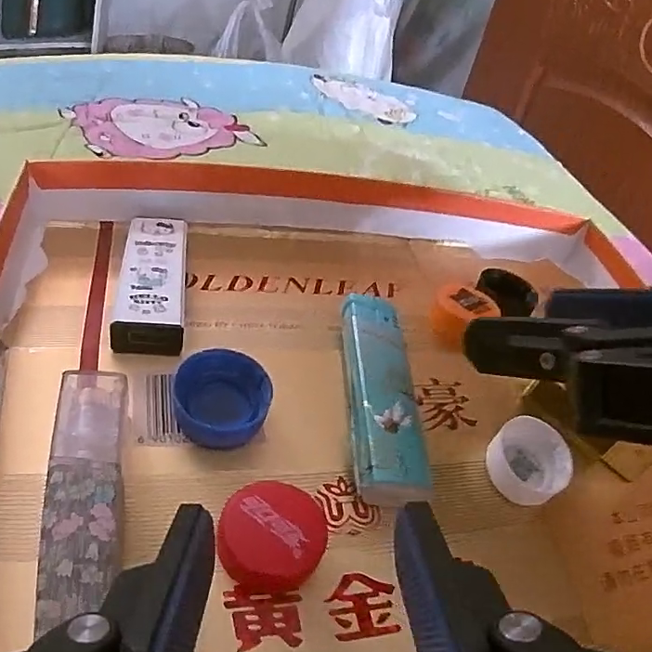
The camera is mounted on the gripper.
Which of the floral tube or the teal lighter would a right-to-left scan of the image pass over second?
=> the floral tube
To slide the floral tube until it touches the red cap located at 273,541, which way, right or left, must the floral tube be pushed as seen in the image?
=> right
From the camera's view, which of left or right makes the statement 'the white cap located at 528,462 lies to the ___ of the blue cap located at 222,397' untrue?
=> left
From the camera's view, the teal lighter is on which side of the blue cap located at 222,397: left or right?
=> right
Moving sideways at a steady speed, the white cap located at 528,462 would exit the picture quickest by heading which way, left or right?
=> right
